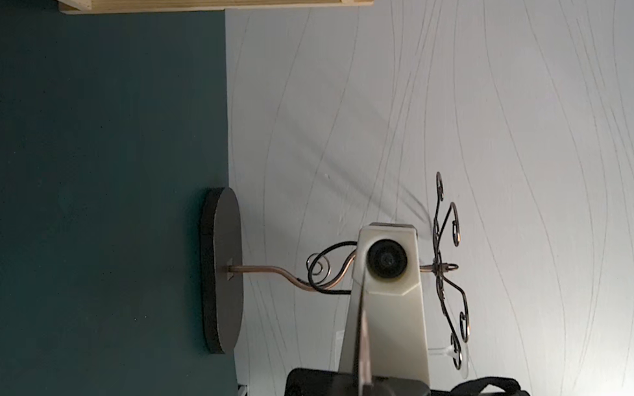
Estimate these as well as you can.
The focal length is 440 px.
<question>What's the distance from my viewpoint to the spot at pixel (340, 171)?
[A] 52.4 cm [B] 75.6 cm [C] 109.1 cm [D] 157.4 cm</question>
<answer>[B] 75.6 cm</answer>
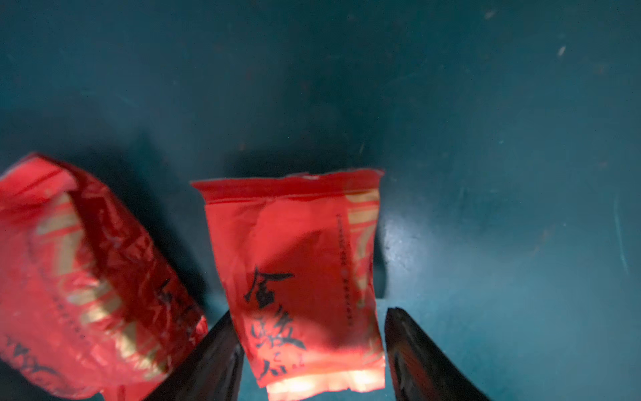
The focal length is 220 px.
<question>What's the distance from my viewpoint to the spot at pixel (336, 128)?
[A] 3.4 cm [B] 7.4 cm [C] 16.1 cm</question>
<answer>[B] 7.4 cm</answer>
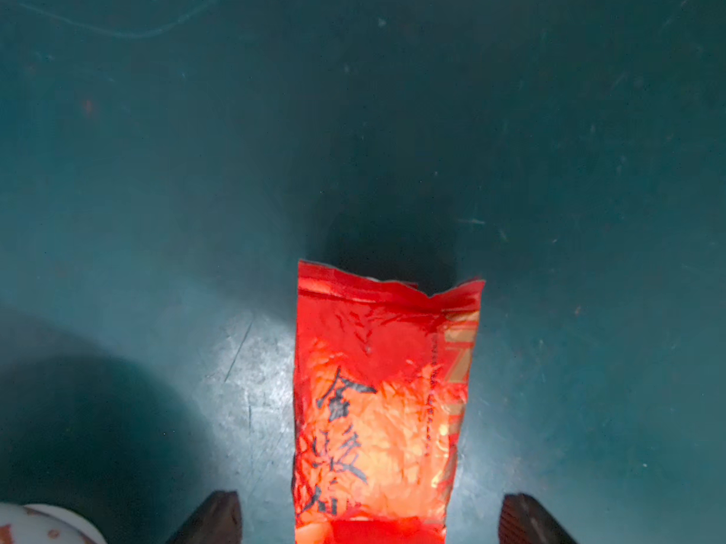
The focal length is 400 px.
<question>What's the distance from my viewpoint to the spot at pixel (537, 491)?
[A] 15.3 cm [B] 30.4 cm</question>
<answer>[A] 15.3 cm</answer>
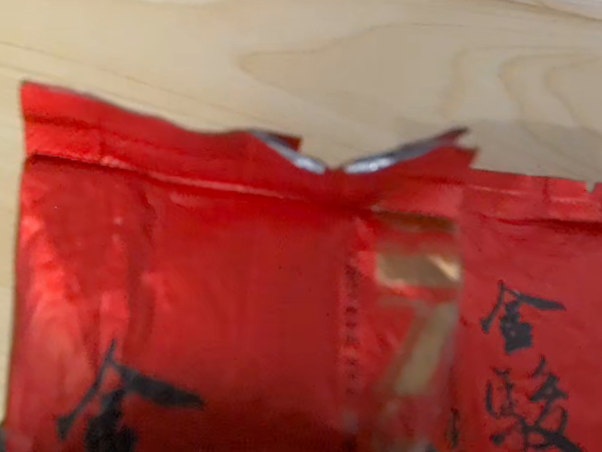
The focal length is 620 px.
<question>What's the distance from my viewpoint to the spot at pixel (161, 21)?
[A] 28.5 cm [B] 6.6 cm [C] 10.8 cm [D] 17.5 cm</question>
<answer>[D] 17.5 cm</answer>
